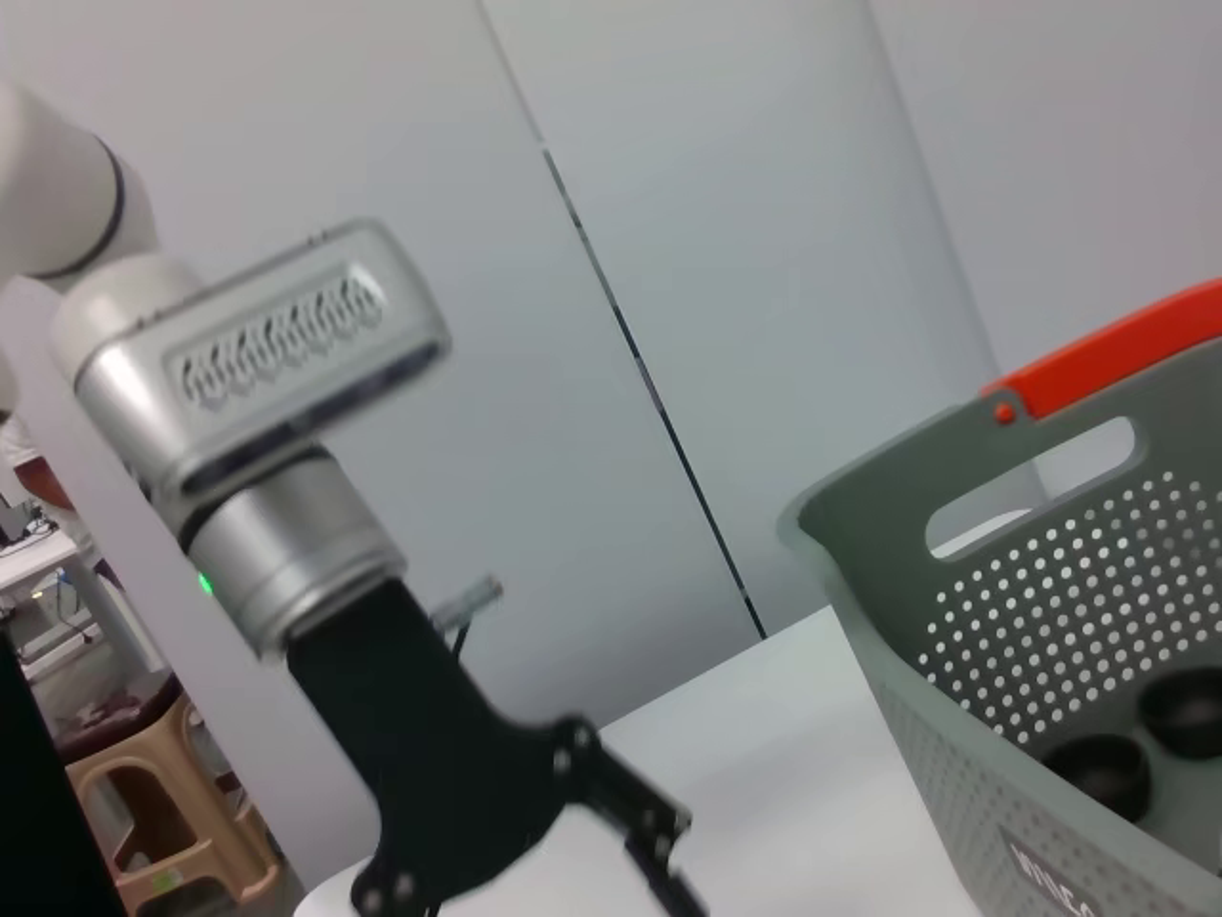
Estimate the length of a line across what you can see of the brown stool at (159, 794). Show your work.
Real span ≈ 40.6 cm
Endpoints: (111, 698), (201, 878)
Span in pixels = √((201 - 111)² + (878 - 698)²) = 201 px
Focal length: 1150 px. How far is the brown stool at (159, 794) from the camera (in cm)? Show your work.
Distance from the camera = focal length × real span / span in pixels = 1150 × 40.6 / 201 = 232.3 cm
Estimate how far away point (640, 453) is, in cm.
82.3
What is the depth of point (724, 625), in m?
0.863
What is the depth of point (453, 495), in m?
0.808
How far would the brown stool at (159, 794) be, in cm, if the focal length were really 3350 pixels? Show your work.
Distance from the camera = focal length × real span / span in pixels = 3350 × 40.6 / 201 = 676.7 cm
